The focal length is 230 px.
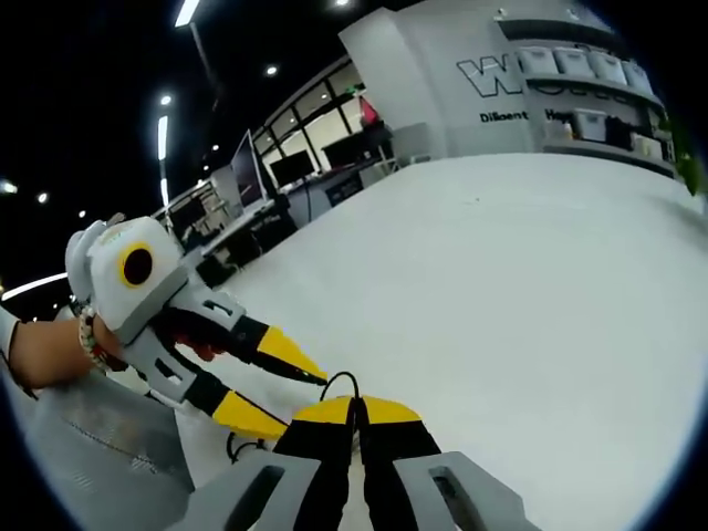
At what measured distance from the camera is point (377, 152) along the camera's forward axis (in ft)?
7.192

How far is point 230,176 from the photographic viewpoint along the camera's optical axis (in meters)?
3.930

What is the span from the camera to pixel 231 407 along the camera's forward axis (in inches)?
3.99

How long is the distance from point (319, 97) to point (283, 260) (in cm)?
368.9

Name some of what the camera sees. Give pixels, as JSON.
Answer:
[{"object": "thin black rubber ring", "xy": [341, 385]}]

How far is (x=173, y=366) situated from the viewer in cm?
10.3

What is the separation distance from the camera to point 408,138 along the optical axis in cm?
195.6

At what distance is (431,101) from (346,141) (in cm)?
137.7

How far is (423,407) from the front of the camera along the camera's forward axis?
141mm

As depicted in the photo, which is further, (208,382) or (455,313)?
(455,313)

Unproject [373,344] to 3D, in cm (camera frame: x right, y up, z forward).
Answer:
(1.5, -5.8, 20.8)

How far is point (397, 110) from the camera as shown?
5.962ft

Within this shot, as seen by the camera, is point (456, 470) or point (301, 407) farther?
point (301, 407)

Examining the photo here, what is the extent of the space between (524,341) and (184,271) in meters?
0.259

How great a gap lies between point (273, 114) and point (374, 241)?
4328 mm

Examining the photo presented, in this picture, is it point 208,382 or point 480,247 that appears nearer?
point 208,382

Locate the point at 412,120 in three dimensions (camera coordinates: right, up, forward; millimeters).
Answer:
(530, 1551, 1814)

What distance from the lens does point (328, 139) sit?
3.267 m
